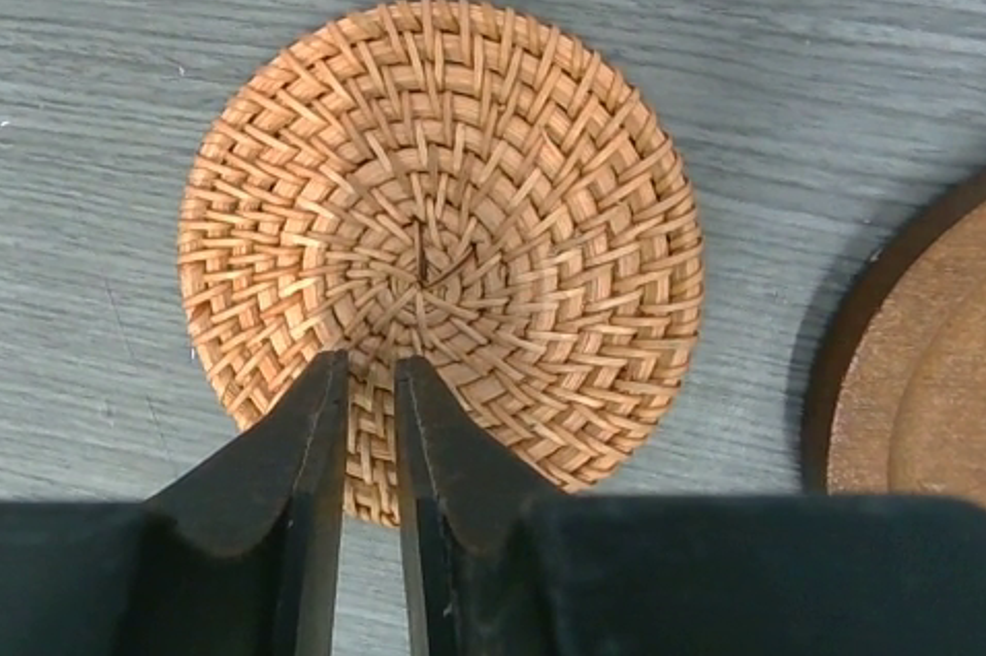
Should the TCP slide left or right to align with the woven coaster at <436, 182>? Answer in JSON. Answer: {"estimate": "right"}
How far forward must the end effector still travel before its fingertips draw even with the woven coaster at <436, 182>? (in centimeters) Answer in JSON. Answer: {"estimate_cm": 2.3}
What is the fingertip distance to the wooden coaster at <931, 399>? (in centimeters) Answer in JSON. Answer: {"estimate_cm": 9.6}
